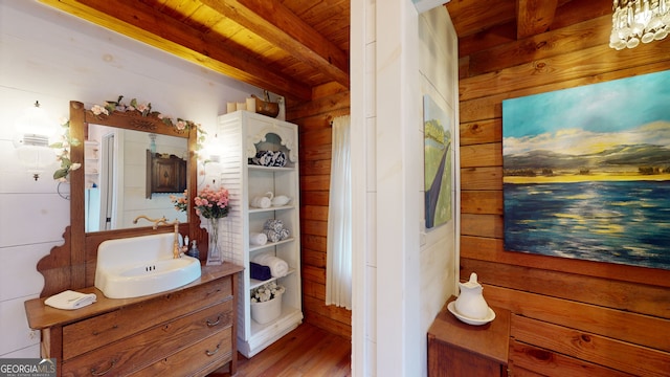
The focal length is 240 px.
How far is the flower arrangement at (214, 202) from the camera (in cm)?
193.9
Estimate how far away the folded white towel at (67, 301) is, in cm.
125.2
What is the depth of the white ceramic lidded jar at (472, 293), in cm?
118.3
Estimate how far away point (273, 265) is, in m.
2.244
